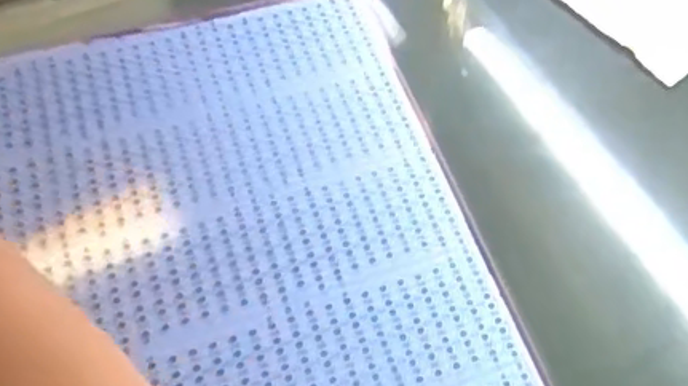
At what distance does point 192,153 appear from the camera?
1.770ft

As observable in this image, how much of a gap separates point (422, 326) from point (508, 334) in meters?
0.05

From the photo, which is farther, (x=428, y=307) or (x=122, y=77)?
(x=122, y=77)

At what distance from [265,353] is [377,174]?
12.3cm

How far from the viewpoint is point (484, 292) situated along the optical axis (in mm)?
485

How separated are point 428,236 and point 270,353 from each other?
0.347ft

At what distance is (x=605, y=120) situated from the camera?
58.1 centimetres

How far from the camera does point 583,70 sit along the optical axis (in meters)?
0.59

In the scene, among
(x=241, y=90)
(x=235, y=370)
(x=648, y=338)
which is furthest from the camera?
(x=648, y=338)

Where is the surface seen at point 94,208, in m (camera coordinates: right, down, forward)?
(-0.137, 0.007, 0.522)

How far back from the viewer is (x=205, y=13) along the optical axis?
0.61m

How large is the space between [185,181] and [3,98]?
0.13 metres

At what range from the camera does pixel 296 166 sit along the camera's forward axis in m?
0.53

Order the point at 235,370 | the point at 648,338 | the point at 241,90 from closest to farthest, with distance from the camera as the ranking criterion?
the point at 235,370 < the point at 241,90 < the point at 648,338

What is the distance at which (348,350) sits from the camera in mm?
469

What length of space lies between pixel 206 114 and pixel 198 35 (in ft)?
0.22

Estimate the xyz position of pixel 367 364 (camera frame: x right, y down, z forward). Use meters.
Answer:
(0.013, 0.086, 0.464)

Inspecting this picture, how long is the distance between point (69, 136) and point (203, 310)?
5.59 inches

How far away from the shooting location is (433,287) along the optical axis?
48.6cm

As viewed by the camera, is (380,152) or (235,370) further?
(380,152)

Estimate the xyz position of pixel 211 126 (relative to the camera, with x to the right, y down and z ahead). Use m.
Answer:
(-0.079, -0.040, 0.550)

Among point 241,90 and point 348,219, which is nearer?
point 348,219

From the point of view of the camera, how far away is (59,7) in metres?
0.62
